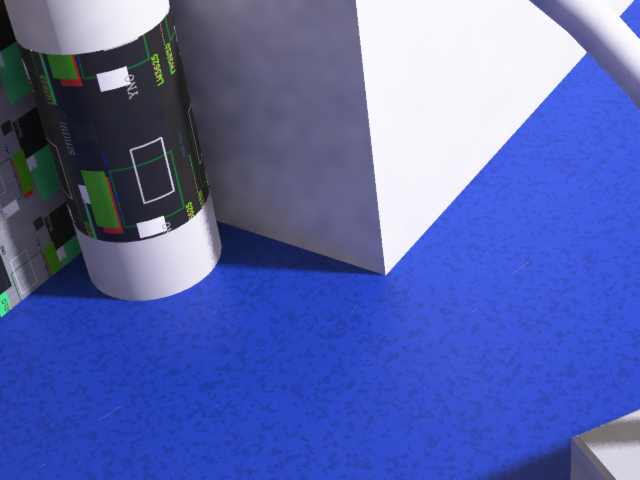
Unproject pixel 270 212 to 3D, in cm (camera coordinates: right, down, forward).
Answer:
(-2.8, -1.5, 63.7)

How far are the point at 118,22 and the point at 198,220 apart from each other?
0.127 meters

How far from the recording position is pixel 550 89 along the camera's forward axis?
2.418ft

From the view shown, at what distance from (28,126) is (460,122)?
23.4cm

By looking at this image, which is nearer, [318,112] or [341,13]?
[341,13]

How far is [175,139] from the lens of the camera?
57.6cm

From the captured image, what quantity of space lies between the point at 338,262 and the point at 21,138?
0.592 feet

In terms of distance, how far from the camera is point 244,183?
635mm

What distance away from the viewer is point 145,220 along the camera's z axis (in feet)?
1.929

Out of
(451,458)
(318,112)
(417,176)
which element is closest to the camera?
(451,458)

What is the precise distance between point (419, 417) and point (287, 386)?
6.8 cm

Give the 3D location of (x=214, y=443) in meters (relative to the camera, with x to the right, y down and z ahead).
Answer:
(-0.049, 0.094, 0.529)

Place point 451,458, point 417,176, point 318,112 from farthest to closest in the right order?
point 417,176 → point 318,112 → point 451,458

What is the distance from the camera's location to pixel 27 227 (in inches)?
24.37

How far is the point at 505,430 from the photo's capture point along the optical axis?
1.688ft

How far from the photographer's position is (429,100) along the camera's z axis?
600 millimetres

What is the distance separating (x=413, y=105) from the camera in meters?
0.587

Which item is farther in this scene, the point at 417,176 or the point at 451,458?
the point at 417,176

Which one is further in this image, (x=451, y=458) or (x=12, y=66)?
(x=12, y=66)

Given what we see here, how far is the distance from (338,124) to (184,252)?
11.2 cm

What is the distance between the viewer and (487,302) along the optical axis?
23.01 inches

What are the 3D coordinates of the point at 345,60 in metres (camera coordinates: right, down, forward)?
(0.012, -0.085, 0.540)

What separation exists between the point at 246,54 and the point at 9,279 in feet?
0.587
